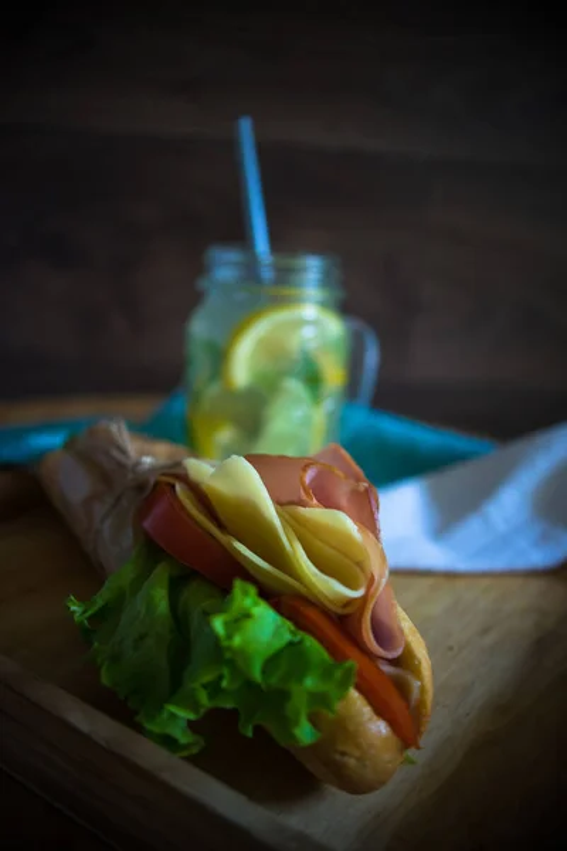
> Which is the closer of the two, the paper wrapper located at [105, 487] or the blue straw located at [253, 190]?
paper wrapper
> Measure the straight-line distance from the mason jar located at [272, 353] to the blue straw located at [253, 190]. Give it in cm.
10.0
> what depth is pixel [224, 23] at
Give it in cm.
79.8
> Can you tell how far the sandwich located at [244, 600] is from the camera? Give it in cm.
36.3
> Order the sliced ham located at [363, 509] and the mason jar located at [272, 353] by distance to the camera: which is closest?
sliced ham
